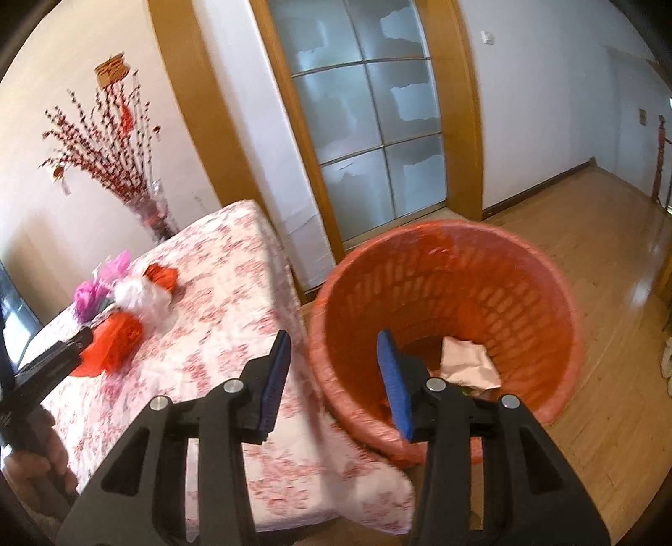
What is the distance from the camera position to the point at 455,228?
0.307 meters

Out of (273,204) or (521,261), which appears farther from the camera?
(273,204)

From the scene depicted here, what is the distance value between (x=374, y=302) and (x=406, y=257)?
7.6 centimetres

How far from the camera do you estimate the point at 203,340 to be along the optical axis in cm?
25.4

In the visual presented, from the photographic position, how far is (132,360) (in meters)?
0.252

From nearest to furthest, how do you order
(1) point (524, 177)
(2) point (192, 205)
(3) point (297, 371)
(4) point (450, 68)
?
(3) point (297, 371), (2) point (192, 205), (4) point (450, 68), (1) point (524, 177)

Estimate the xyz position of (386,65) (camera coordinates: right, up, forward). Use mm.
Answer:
(288, 1157, 1058)

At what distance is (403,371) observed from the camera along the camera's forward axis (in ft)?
0.278

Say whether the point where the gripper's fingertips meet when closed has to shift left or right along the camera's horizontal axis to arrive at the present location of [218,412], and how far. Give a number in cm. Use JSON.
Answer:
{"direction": "left", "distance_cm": 3.5}

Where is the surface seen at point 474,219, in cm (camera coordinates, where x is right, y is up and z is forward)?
(94.9, 37.1, 153.1)

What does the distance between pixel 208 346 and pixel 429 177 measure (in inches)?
66.77

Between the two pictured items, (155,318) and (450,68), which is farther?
(450,68)

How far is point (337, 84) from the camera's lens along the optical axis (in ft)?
3.494

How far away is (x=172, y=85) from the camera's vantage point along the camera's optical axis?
1.940ft

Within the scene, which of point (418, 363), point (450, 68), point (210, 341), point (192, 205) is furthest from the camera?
point (450, 68)

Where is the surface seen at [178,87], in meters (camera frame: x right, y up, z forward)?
(-0.552, 0.665, 0.606)

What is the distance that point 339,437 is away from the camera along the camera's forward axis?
0.200 meters

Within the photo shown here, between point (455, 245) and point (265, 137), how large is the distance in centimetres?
84.1

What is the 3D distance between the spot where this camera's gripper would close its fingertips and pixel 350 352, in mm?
178

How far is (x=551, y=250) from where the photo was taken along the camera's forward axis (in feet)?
3.797

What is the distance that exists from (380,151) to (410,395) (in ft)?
4.960

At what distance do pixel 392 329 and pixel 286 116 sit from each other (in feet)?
2.828

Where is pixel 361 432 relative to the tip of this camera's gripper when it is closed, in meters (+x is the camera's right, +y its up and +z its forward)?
(0.019, -0.079, 0.033)

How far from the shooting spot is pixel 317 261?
1.265 metres

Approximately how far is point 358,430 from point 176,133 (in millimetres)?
1017

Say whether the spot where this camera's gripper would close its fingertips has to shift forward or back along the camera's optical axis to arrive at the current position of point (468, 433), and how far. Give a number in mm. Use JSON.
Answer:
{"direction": "back", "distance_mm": 77}

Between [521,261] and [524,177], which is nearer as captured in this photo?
[521,261]
